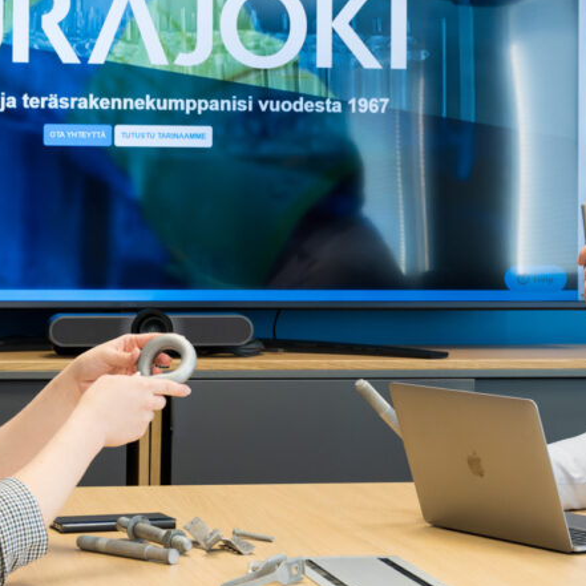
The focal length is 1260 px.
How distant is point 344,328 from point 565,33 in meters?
1.07

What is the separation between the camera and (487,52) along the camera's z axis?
3.58 metres

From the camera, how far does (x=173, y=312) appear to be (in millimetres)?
3491

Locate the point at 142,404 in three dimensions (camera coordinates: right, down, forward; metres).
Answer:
(-0.19, 0.14, 1.59)

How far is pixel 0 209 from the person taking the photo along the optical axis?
3446 mm

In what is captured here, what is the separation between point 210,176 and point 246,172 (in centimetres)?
10

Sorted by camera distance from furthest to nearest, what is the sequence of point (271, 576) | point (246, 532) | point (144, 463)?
point (144, 463)
point (246, 532)
point (271, 576)

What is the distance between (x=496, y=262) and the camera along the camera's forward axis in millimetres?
3571

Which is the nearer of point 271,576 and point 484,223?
point 271,576

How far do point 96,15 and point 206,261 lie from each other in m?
0.73

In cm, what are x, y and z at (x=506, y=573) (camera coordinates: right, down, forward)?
(26, 34, 151)

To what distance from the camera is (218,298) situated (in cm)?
349

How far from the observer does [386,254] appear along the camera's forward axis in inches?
139

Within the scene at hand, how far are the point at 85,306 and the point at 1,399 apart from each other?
1.41 feet

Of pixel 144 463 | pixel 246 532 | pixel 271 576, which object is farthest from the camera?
pixel 144 463

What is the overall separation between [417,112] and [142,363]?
2.02 m

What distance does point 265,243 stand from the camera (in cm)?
350

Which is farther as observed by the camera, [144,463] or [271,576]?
[144,463]

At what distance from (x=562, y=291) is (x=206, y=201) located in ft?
3.42

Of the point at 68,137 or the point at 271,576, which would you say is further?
the point at 68,137

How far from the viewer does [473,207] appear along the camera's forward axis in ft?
11.7

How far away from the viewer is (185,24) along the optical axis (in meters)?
3.49

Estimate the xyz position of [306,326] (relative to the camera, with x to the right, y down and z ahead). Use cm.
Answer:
(4, 10, 380)
